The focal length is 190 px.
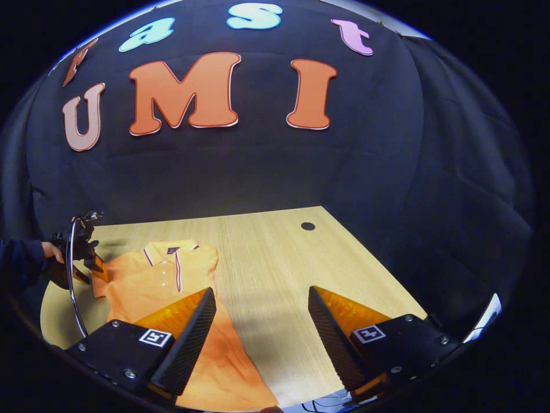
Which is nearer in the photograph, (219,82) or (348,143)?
(219,82)

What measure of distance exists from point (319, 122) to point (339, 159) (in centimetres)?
18.5

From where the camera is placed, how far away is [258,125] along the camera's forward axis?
51.9cm

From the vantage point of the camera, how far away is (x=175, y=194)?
23.08 inches

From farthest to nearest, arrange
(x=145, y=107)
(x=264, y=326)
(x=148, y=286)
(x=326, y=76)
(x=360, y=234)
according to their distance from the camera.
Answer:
1. (x=360, y=234)
2. (x=326, y=76)
3. (x=145, y=107)
4. (x=148, y=286)
5. (x=264, y=326)

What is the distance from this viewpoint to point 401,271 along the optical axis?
2.045ft

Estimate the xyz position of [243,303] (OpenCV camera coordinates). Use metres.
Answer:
(-0.063, 0.232, 0.342)

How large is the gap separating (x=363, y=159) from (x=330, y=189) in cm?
20.1

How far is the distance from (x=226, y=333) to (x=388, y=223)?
69.4cm

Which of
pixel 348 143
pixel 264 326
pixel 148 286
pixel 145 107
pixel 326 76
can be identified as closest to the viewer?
pixel 264 326

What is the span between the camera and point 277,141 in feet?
1.859

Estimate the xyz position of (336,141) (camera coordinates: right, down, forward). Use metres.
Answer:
(0.225, -0.264, 0.609)

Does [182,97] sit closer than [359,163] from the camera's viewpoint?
Yes

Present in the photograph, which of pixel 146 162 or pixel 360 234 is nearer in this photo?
pixel 146 162

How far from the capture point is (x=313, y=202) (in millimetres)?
772

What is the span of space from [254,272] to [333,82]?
2.276 ft

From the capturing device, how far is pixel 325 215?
0.729 meters

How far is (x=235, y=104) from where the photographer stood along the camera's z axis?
1.501 ft

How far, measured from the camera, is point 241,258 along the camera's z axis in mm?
478

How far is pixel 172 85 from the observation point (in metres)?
0.365

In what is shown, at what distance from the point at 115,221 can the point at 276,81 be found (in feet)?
2.781

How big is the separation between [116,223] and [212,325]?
2.147ft

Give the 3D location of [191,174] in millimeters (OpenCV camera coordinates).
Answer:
(-272, -123, 561)
